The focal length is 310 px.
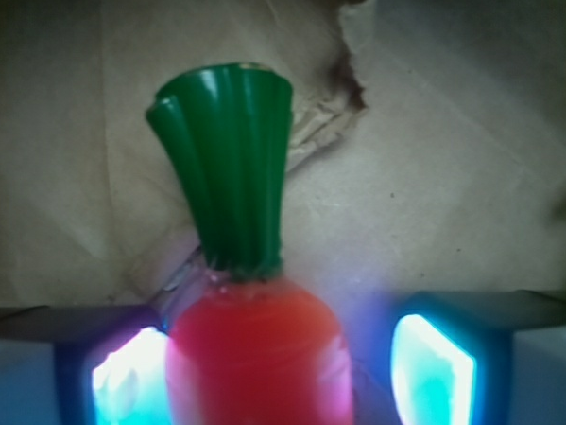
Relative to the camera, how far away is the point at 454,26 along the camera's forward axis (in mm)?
68

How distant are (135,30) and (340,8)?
1.85 inches

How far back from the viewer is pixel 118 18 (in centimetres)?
6.8

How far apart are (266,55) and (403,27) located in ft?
0.10

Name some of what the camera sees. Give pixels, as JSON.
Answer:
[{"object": "carrot", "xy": [256, 353]}]

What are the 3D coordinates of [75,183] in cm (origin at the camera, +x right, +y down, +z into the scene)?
(-4.9, -0.7, 7.0)

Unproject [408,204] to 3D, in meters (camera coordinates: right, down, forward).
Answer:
(0.028, -0.002, 0.070)

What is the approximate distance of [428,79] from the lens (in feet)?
0.23

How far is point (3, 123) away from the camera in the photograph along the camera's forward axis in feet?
0.22

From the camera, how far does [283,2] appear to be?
0.07m

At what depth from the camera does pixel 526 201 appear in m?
0.07

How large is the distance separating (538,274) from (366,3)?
7.3 cm

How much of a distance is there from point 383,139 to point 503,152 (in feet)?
0.09

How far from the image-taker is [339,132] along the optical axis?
69mm

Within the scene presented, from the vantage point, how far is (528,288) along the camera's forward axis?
7.0 cm
